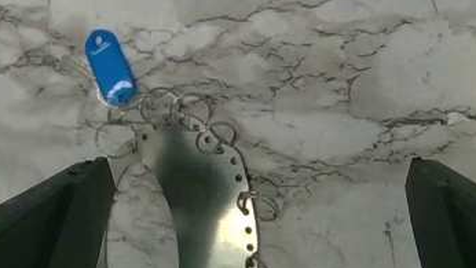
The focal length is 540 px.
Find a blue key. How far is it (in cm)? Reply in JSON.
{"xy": [105, 57], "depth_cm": 32.0}
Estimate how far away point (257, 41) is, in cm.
29.1
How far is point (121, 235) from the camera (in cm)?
32.6
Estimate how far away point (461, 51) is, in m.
0.257
